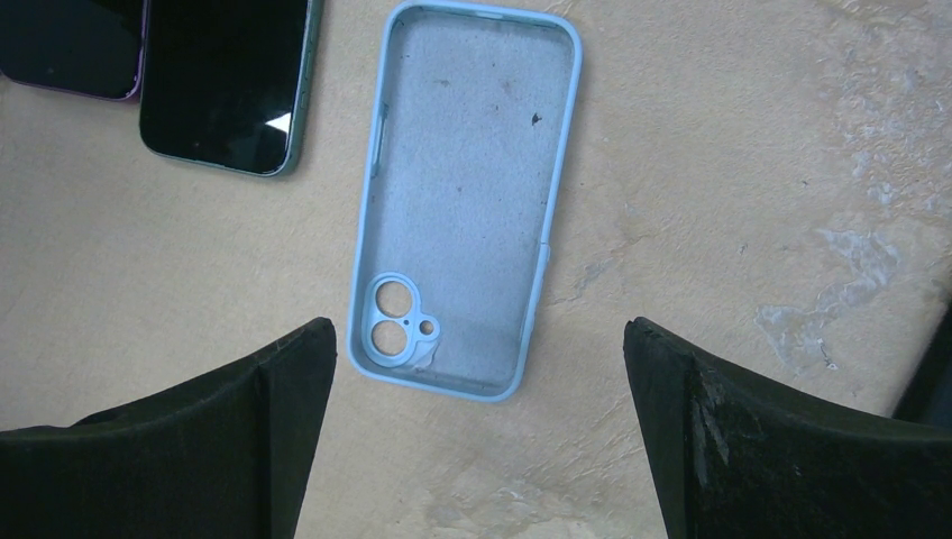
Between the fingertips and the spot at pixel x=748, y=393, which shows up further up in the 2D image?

the fingertips

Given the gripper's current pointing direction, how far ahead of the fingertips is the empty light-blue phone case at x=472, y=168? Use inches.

around 2.9 inches

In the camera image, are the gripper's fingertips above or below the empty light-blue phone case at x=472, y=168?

below

